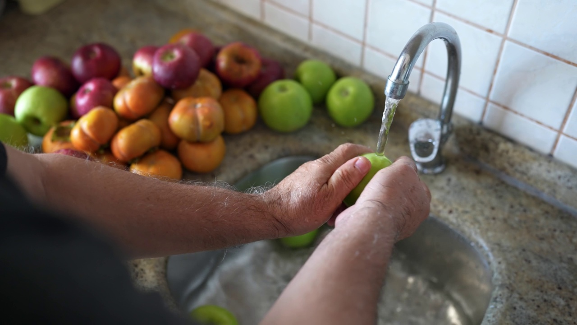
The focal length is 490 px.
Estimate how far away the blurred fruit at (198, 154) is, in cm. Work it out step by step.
Edges: (177, 151), (225, 151)
True size ≈ 10.4 cm
Size in pixels = 225 − 177 = 48 px
Distance = focal length × true size ÷ size in pixels = 490 × 10.4 ÷ 48 = 106.2 cm
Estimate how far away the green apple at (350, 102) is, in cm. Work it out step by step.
Edges: (350, 76), (350, 127)
True size ≈ 11.7 cm
Size in pixels = 127 − 76 = 51 px
Distance = focal length × true size ÷ size in pixels = 490 × 11.7 ÷ 51 = 112.4 cm
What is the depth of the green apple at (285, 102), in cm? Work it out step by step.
Edges: (258, 106), (313, 106)
True size ≈ 12.5 cm
Size in pixels = 313 − 258 = 55 px
Distance = focal length × true size ÷ size in pixels = 490 × 12.5 ÷ 55 = 111.4 cm
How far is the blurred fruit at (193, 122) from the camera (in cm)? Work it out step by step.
Edges: (168, 119), (224, 119)
True size ≈ 11.6 cm
Size in pixels = 224 − 168 = 56 px
Distance = focal length × true size ÷ size in pixels = 490 × 11.6 ÷ 56 = 101.5 cm
